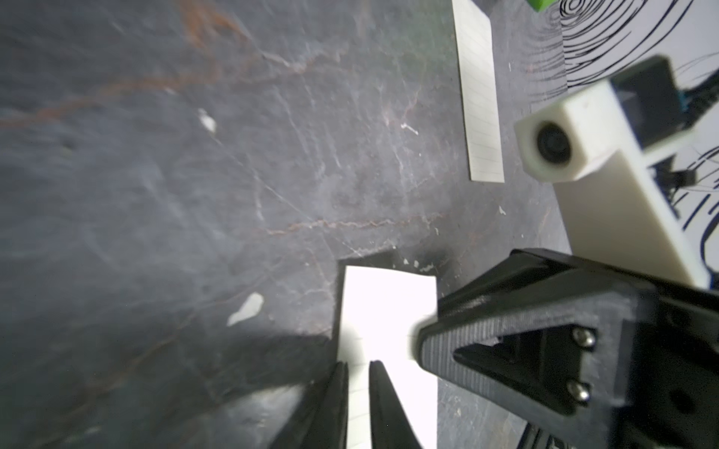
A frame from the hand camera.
Give the sideways, vertical and forward/back distances from the fingertips to the receipt near [385, 311]. Use m. A rough figure will do.
Right: 0.01 m; up: 0.01 m; forward: 0.02 m.
